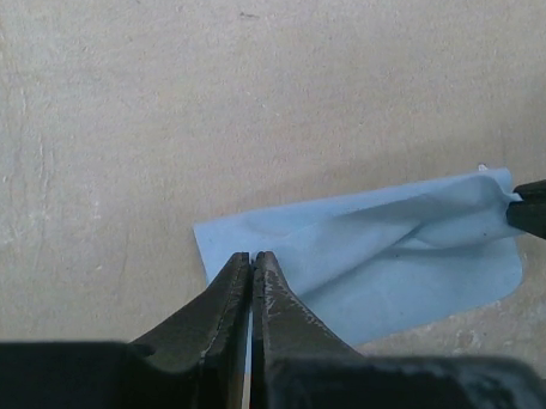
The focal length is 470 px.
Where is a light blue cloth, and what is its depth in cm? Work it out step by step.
Pixel: (386, 261)
Endpoints: (353, 195), (378, 337)
Apparent size = sqrt((378 - 353)^2 + (337 - 195)^2) = 144 px
Physical size ≈ 6.2 cm
Distance = focal length * physical size / apparent size = 470 * 6.2 / 144 = 20.2 cm
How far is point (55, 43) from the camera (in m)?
0.19
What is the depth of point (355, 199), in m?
0.19
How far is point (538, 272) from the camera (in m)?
0.21
